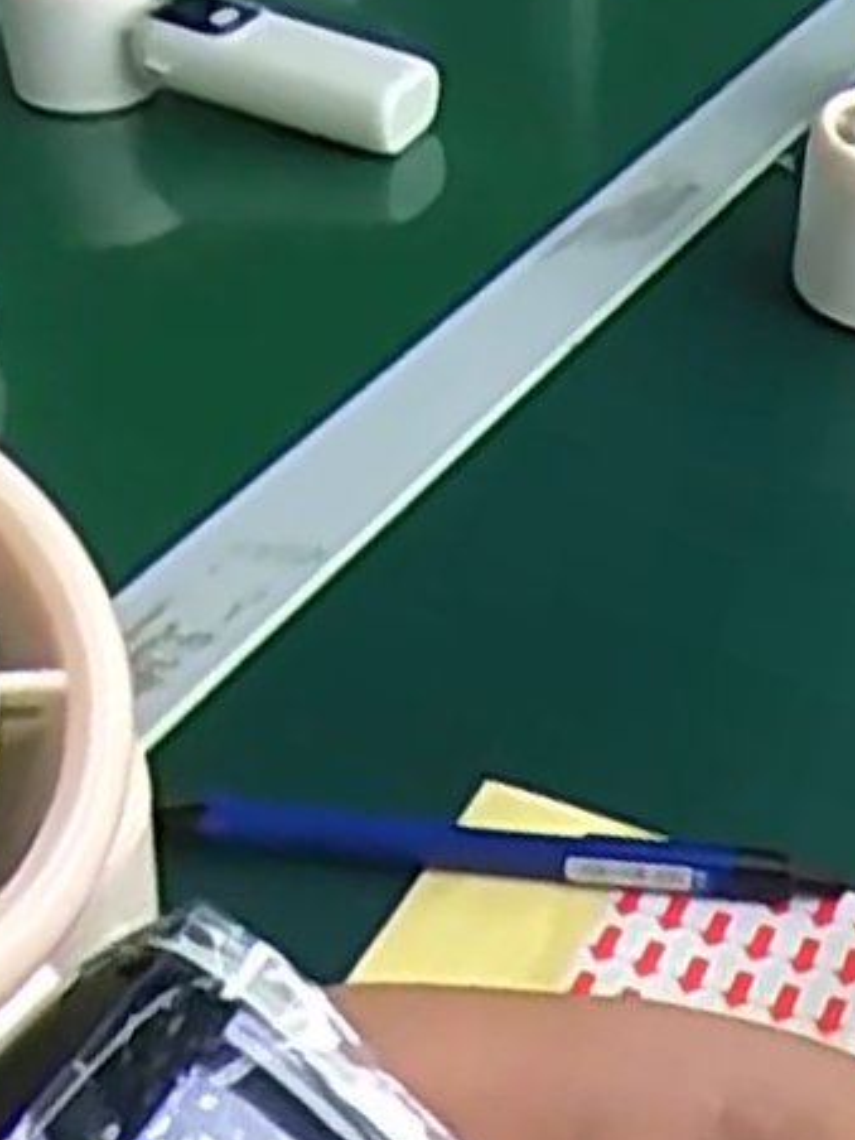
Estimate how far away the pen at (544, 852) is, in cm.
35.8
